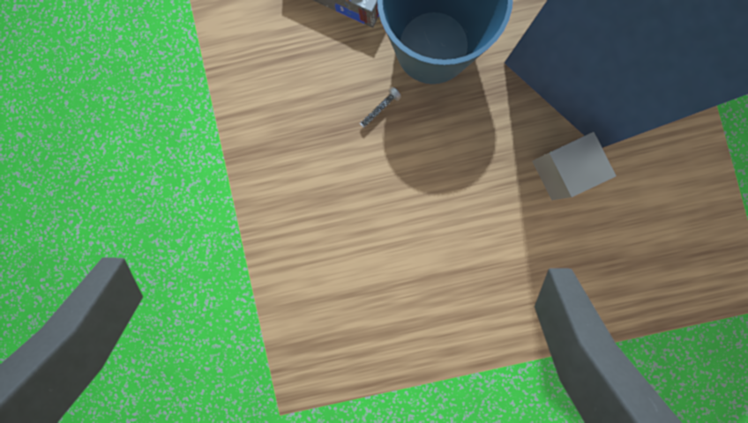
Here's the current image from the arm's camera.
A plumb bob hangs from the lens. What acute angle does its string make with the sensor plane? 87°.
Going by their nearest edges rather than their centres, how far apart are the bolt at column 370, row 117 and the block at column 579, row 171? 11.5 cm.
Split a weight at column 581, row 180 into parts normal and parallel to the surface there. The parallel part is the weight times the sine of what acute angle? 0°.
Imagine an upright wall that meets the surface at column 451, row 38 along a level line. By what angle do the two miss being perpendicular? 0°.
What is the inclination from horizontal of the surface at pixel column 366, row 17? 90°.
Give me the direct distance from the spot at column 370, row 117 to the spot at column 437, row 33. 8.7 cm.
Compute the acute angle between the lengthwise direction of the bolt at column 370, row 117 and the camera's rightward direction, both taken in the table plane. 44°.
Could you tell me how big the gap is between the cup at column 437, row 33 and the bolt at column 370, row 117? 1.6 cm.
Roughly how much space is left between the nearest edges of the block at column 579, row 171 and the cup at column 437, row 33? 8.3 cm.
